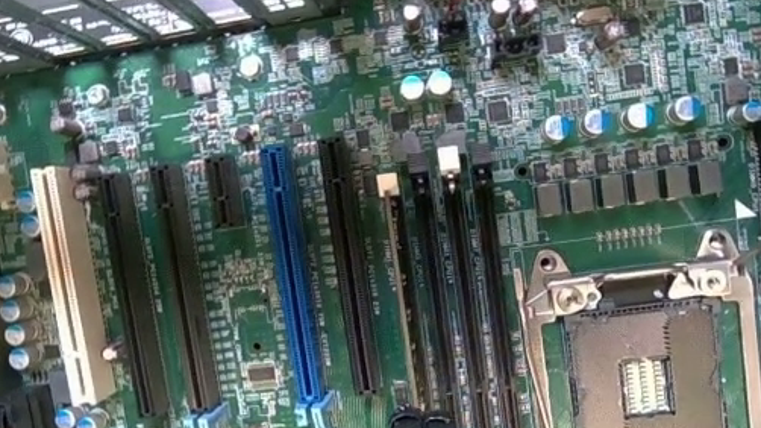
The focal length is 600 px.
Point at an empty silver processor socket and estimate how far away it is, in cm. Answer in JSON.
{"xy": [641, 381], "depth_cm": 20.6}
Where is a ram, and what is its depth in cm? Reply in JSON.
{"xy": [403, 301], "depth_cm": 21.0}
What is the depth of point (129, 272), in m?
0.216
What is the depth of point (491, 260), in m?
0.204
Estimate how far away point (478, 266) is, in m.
0.207
